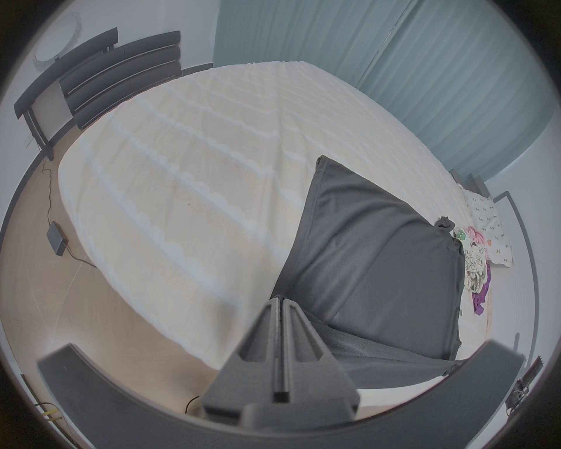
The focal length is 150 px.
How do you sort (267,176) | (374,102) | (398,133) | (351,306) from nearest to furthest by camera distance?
(351,306)
(267,176)
(398,133)
(374,102)

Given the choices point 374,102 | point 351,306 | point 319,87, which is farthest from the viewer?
point 374,102

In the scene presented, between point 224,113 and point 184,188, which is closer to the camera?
point 184,188

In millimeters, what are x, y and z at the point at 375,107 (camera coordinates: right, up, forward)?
(568, 694, 667)

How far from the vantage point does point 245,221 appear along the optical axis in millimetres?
178

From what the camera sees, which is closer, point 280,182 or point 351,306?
point 351,306

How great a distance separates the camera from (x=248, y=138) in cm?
23.9

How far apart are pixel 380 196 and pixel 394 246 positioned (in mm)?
102

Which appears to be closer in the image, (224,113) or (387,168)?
(224,113)

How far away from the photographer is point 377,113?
0.609m

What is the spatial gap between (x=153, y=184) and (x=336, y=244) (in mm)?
254

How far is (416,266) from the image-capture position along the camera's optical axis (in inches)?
9.11

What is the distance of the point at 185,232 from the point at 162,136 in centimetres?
18.6

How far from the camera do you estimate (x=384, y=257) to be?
0.212 metres

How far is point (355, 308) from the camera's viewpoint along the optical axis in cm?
16.4

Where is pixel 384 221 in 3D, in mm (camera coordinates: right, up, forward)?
(187, 6, 239)

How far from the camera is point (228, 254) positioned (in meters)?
0.158

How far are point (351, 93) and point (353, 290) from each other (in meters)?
0.977

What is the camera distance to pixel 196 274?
0.461ft

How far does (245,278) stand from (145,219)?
13.8 centimetres

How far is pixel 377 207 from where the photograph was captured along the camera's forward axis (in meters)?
0.249

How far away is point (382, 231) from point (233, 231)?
231 mm

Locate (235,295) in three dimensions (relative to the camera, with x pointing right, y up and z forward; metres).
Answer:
(-0.046, -0.073, 0.144)
